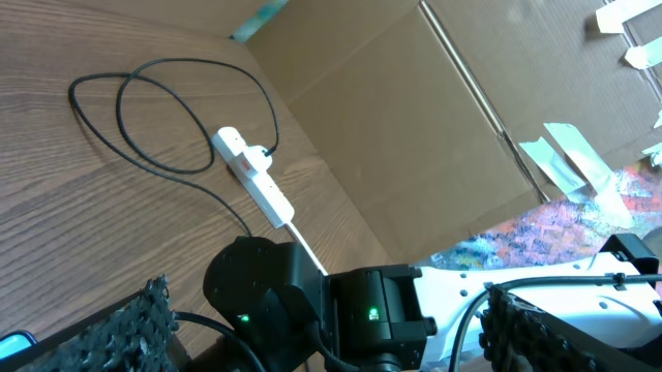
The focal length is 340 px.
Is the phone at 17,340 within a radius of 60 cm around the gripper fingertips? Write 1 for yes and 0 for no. 1
